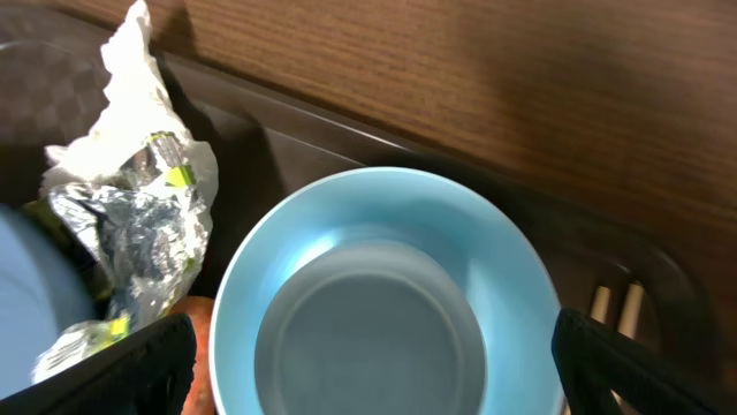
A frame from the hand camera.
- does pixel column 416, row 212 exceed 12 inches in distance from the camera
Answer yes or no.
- no
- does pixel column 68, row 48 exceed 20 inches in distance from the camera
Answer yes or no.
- no
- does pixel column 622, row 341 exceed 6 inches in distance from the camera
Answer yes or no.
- no
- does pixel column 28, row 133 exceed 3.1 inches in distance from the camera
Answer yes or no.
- yes
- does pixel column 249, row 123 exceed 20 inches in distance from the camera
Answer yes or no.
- no
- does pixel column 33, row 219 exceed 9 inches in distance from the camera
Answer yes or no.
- no
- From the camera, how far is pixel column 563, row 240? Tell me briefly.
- Close to 6.8 inches.
